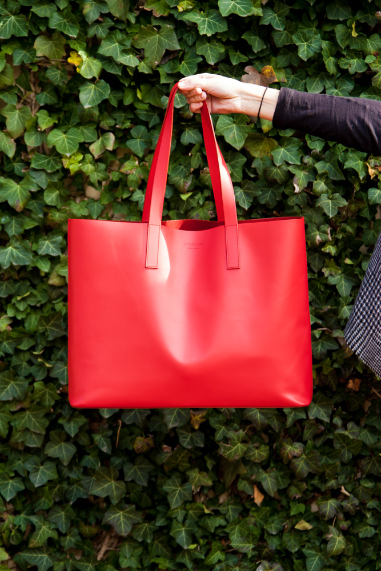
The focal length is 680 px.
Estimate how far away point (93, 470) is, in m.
1.485
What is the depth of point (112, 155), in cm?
143.4
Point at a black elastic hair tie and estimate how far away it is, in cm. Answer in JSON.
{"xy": [261, 101], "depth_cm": 109.5}
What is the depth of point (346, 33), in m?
1.420
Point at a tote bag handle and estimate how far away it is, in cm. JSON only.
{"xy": [216, 180], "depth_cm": 114.7}
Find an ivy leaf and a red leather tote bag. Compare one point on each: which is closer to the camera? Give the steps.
Ivy leaf: at (206, 21), depth ≈ 135.8 cm
Red leather tote bag: at (189, 303), depth ≈ 107.9 cm
Compare the depths: 107.9 < 135.8
Closer: red leather tote bag
